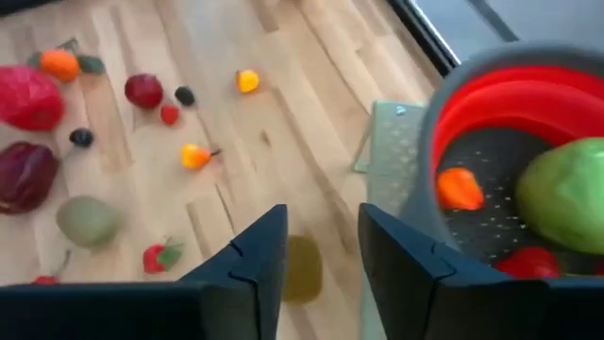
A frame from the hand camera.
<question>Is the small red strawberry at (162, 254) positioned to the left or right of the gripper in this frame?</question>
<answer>I'd say left.</answer>
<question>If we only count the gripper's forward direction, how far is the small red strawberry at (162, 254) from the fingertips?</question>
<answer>19.0 centimetres.</answer>
